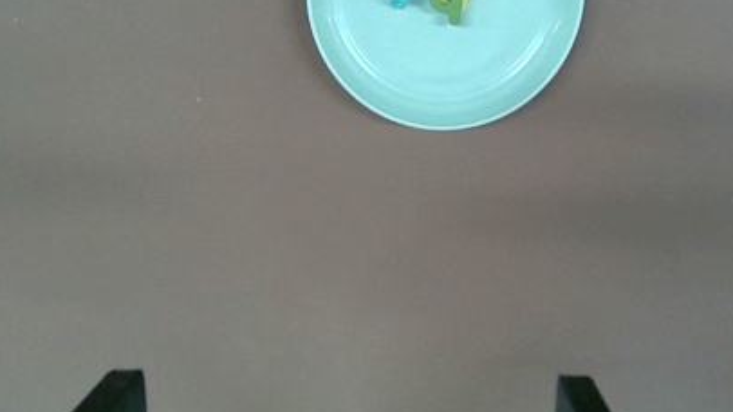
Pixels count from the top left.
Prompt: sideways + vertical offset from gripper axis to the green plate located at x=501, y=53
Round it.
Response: 3 inches right, 3 inches up

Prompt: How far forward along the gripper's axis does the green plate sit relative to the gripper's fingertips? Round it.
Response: About 15 inches

